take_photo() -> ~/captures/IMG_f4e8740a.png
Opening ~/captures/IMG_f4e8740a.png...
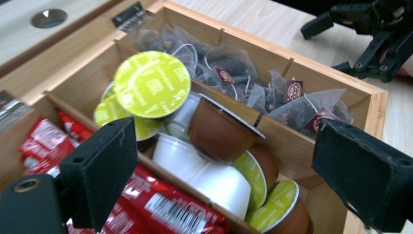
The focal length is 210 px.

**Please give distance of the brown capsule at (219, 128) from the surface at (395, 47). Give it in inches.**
8.7

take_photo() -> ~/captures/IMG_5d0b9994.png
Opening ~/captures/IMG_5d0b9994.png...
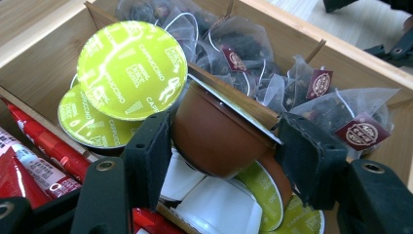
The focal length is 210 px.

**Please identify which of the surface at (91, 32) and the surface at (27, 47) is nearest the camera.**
surface at (27, 47)

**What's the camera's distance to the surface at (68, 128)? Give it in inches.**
4.5

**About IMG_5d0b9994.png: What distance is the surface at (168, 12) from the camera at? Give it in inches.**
6.4

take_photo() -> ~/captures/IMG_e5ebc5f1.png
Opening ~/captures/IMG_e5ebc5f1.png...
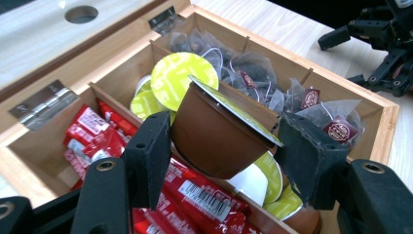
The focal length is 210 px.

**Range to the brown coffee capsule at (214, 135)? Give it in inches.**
3.2

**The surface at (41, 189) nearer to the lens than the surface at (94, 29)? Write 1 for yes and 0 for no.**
1

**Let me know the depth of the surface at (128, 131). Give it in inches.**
6.4

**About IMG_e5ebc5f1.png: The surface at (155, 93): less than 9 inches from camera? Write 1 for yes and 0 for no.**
1

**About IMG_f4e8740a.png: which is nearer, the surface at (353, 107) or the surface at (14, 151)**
surface at (14, 151)

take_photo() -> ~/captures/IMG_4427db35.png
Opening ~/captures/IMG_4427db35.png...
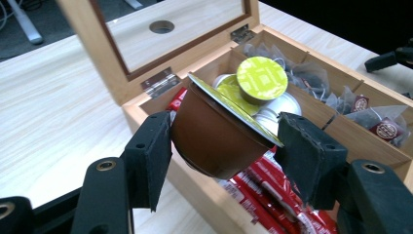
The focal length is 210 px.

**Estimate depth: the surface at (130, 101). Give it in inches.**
8.1

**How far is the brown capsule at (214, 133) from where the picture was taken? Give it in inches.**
3.2

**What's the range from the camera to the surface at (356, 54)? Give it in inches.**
15.8

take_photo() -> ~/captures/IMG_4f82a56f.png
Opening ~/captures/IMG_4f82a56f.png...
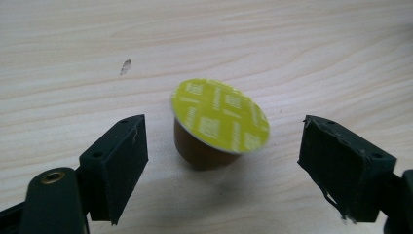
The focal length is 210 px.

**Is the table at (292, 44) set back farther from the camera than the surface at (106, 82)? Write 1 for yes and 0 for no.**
1

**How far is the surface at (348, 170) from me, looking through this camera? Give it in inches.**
2.8

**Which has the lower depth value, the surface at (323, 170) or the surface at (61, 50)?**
surface at (323, 170)

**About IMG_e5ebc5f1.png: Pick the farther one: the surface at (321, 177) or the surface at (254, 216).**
surface at (254, 216)

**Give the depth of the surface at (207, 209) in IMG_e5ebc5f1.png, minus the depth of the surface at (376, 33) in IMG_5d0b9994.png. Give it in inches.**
-5.1

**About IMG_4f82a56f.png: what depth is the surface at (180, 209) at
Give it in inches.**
4.5

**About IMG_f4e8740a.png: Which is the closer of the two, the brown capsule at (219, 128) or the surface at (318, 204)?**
brown capsule at (219, 128)

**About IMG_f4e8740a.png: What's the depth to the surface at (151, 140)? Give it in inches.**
6.8

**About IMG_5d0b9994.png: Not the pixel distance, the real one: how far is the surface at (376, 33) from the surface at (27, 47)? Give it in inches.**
13.7

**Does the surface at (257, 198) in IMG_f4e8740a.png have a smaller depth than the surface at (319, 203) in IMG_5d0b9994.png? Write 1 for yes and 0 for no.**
0

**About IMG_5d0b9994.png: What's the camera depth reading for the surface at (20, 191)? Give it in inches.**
3.2

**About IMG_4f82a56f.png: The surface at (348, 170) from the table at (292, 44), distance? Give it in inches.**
5.8

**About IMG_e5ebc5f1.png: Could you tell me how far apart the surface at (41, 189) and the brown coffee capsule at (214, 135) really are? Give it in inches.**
4.7

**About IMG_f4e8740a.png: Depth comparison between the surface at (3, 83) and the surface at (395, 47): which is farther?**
surface at (395, 47)

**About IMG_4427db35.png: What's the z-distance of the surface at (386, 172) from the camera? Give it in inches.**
2.4

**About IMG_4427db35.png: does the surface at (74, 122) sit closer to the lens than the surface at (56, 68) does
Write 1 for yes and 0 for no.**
1

